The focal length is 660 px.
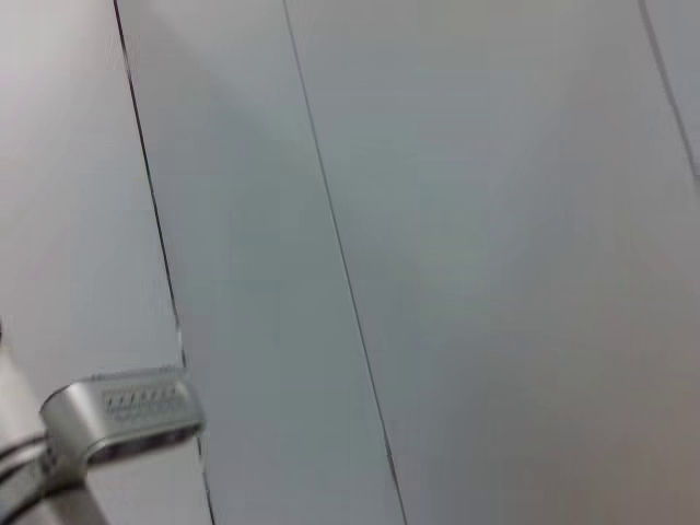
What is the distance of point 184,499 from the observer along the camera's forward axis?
1022 millimetres

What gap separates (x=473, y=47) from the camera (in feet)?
2.125

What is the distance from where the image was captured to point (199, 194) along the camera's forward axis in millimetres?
1015

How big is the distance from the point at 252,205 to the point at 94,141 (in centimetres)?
32.3

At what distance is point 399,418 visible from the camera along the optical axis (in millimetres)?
763

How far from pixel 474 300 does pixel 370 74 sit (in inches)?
10.99

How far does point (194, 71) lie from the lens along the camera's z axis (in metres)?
0.995

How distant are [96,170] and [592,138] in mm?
780

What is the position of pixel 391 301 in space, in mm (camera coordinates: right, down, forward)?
(39, 43, 760)

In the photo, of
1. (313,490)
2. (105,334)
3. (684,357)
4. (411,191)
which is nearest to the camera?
(684,357)

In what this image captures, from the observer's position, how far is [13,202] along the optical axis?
96.1 cm

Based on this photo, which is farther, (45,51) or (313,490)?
(45,51)

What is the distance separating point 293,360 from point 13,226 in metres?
0.448

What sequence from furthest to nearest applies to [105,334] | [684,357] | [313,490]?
[105,334], [313,490], [684,357]

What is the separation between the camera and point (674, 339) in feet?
1.794

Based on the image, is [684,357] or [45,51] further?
[45,51]

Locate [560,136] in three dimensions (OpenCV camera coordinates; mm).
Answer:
(182, -115, 597)

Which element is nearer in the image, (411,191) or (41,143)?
(411,191)

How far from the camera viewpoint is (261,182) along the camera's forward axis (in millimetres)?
907

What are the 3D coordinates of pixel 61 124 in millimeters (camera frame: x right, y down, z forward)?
(-457, -217, 1035)

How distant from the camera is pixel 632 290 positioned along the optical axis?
22.26 inches

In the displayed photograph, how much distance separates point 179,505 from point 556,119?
0.788 meters

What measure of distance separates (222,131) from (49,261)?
0.316 metres
